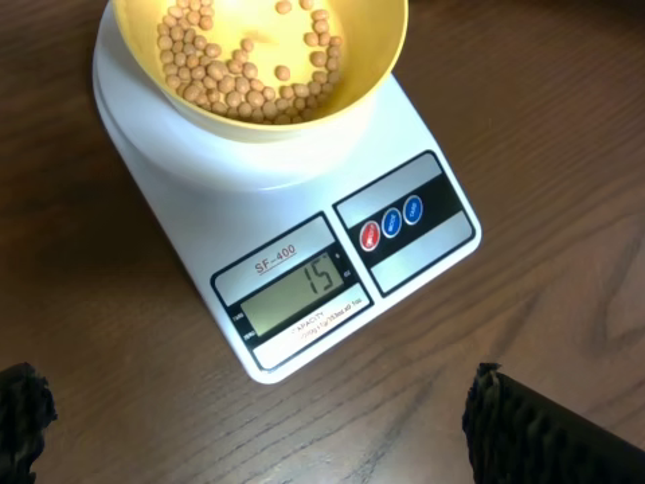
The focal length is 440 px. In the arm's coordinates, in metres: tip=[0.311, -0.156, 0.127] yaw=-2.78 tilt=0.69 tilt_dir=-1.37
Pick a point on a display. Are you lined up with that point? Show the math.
Display: at (304, 287)
Where the gripper would land if lowered straight down: (223, 363)
Error right in the picture ≈ 0.038 m
Error up in the picture ≈ 0.039 m
Picture right, in the arm's axes = (cos(yaw), sin(yaw)) = (cos(-2.78), sin(-2.78)) = (-0.935, -0.354)
Picture up, in the arm's axes = (-sin(yaw), cos(yaw)) = (0.354, -0.935)
Move = error right × picture right + error up × picture up = 0.038 × (-0.935, -0.354) + 0.039 × (0.354, -0.935) = (-0.022, -0.050) m
Target = tip + move = (0.311, -0.156) + (-0.022, -0.050) = (0.289, -0.206) m
Length of the move = √((-0.022)² + (-0.050)²) = 0.055 m
Lined up (within 0.02 m)? 0.055 ≥ 0.02, so no
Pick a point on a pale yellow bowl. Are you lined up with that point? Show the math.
Pale yellow bowl: at (372, 54)
Where the gripper would land if lowered straight down: (223, 363)
Error right in the picture ≈ 0.057 m
Error up in the picture ≈ 0.137 m
Picture right, in the arm's axes = (cos(yaw), sin(yaw)) = (cos(-2.78), sin(-2.78)) = (-0.935, -0.354)
Picture up, in the arm's axes = (-sin(yaw), cos(yaw)) = (0.354, -0.935)
Move = error right × picture right + error up × picture up = 0.057 × (-0.935, -0.354) + 0.137 × (0.354, -0.935) = (-0.005, -0.148) m
Target = tip + move = (0.311, -0.156) + (-0.005, -0.148) = (0.306, -0.304) m
Length of the move = √((-0.005)² + (-0.148)²) = 0.148 m
Lined up (within 0.02 m)? 0.148 ≥ 0.02, so no
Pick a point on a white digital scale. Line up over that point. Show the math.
White digital scale: at (309, 239)
Where the gripper would land if lowered straight down: (223, 363)
Error right in the picture ≈ 0.040 m
Error up in the picture ≈ 0.063 m
Picture right, in the arm's axes = (cos(yaw), sin(yaw)) = (cos(-2.78), sin(-2.78)) = (-0.935, -0.354)
Picture up, in the arm's axes = (-sin(yaw), cos(yaw)) = (0.354, -0.935)
Move = error right × picture right + error up × picture up = 0.040 × (-0.935, -0.354) + 0.063 × (0.354, -0.935) = (-0.015, -0.073) m
Target = tip + move = (0.311, -0.156) + (-0.015, -0.073) = (0.296, -0.229) m
Length of the move = √((-0.015)² + (-0.073)²) = 0.075 m
Lined up before the move (within 0.02 m)? 0.075 ≥ 0.02, so no
